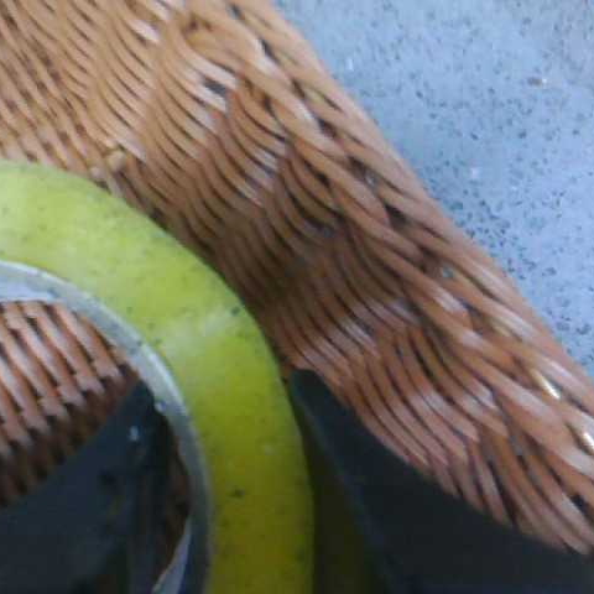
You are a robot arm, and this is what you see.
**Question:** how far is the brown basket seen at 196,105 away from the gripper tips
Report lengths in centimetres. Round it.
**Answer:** 7

